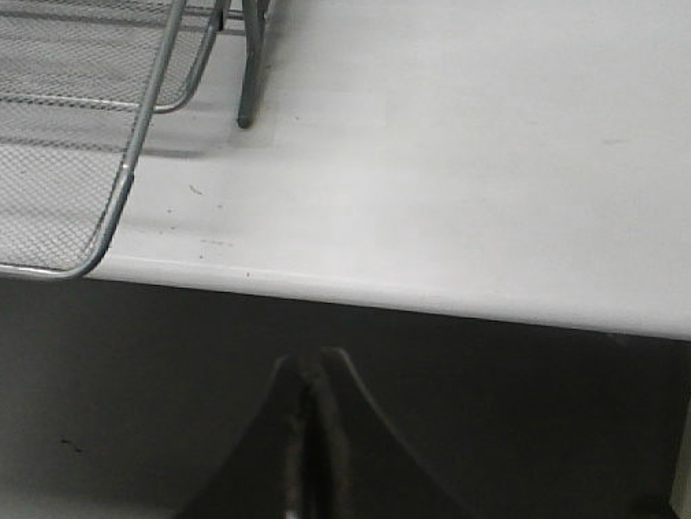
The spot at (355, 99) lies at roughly 47.0 centimetres from the camera.
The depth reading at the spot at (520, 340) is 105.2 centimetres.
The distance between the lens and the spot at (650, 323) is 39.7 centimetres.
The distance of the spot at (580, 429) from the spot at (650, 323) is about 70.7 centimetres.
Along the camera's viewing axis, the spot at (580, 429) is 104.8 centimetres out.
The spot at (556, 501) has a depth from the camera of 101.2 centimetres.
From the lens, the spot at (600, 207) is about 43.0 centimetres away.
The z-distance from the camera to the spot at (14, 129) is 45.7 centimetres.
